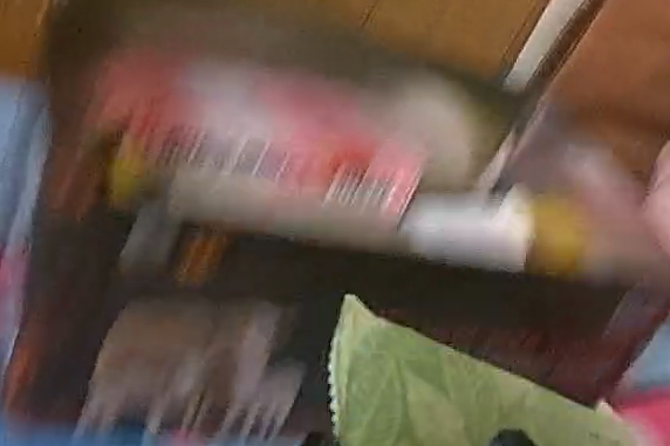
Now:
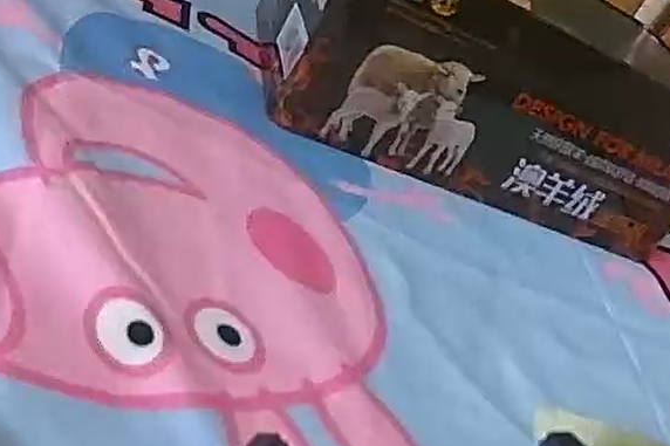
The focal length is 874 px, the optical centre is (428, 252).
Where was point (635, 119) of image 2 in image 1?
[535, 312]
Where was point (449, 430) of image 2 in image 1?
out of view
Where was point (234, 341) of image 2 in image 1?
out of view
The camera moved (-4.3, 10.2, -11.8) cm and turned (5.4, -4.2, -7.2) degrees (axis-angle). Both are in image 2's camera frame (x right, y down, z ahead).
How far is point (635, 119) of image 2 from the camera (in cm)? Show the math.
Same point in image 1: (535, 312)
Lens distortion: small
With the camera's turn undone = (535, 312) rotated by (-5.4, 4.2, 7.2) degrees = (588, 414)
Shift in y = 414 - 119 = 295 px
Pixels from centre = 414 - 252 = 162 px
Depth = (focal length × move down - pixels from centre × move ahead) / shift = (874 × 10.2 - 162 × (-11.8)) / 295 = (8914.8 - (-1911.6)) / 295 = 10826.4 / 295 = 36.7 cm
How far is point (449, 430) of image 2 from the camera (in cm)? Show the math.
Same point in image 1: out of view, so can't triangulate
Depth by eye ≈ 25.2 cm
